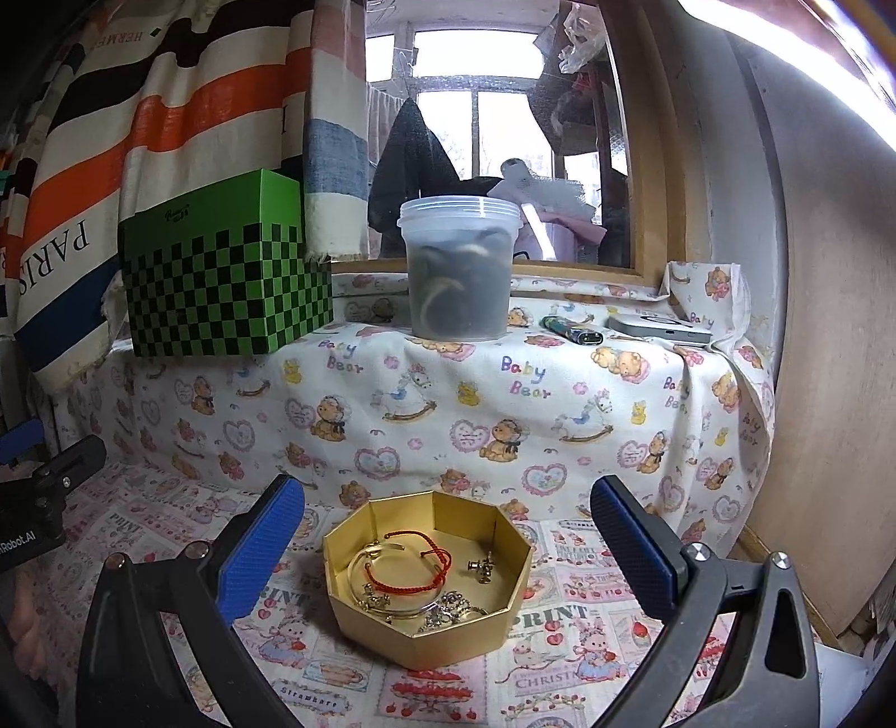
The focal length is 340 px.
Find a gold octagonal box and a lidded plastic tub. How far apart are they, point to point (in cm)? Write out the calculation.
Gold octagonal box: at (448, 638), depth ≈ 12.8 cm
Lidded plastic tub: at (460, 269), depth ≈ 23.1 cm
Gap across the image ≈ 19.8 cm
Depth gap = 23.1 - 12.8 = 10.3 cm
Distance = √(gap across the image² + depth gap²) = √(19.8² + 10.3²) = 22.3 cm
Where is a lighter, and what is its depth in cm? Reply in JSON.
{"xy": [571, 331], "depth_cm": 25.4}
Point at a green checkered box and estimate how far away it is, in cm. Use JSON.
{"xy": [224, 280], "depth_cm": 19.9}
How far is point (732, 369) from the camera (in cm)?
21.5
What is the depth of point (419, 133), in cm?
56.8
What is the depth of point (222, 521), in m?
0.23
